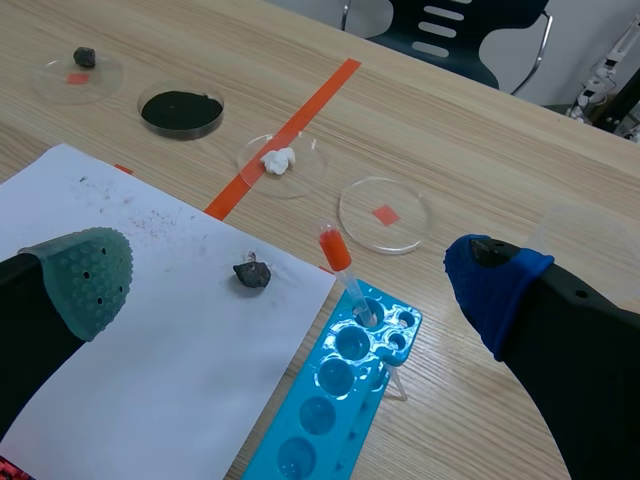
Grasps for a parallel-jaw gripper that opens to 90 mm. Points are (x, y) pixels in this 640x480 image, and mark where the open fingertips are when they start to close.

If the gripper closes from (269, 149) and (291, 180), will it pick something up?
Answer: Yes

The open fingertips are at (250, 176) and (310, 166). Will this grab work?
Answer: No

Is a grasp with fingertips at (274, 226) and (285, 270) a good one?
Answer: No

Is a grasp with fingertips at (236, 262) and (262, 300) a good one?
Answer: Yes

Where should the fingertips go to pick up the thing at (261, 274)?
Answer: [[251, 257], [255, 301]]

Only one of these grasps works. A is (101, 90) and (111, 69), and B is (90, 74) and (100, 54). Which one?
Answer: B

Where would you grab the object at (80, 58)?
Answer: [[54, 65], [118, 59]]

